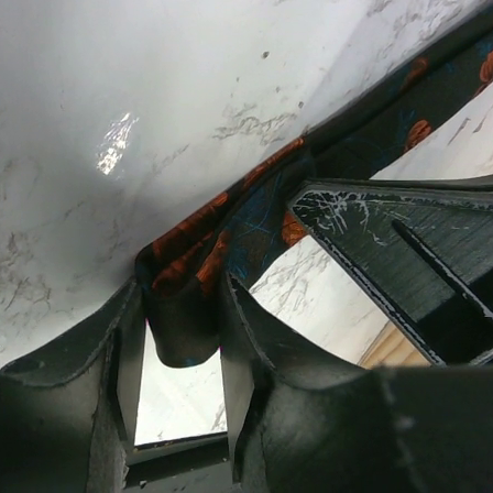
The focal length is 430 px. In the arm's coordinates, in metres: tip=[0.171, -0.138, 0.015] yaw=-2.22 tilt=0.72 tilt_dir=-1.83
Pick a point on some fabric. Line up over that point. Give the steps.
Fabric: at (237, 234)
Where the gripper would land: (181, 284)
Error right in the image ≈ 0.027 m
Error up in the image ≈ 0.008 m
Image right, in the arm's axes = (cos(yaw), sin(yaw)) = (cos(-2.22), sin(-2.22)) = (-0.605, -0.797)
Image up, in the arm's axes = (-sin(yaw), cos(yaw)) = (0.797, -0.605)
Move = error right · image right + error up · image up = 0.027 · (-0.605, -0.797) + 0.008 · (0.797, -0.605) = (-0.010, -0.026) m
Target = tip + move = (0.171, -0.138) + (-0.010, -0.026) = (0.161, -0.164) m
Length of the move = √((-0.010)² + (-0.026)²) = 0.028 m
Lined up already (within 0.02 m)? 0.028 ≥ 0.02, so no
